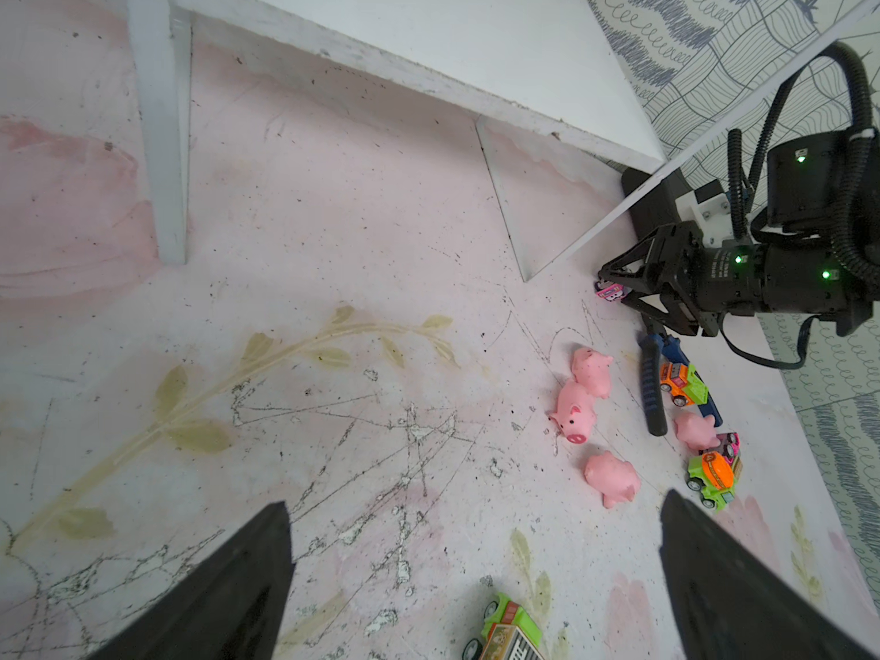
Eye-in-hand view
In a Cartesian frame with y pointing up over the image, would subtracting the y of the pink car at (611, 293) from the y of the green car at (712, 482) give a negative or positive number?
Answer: Negative
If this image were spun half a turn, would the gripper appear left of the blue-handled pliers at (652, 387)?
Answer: No
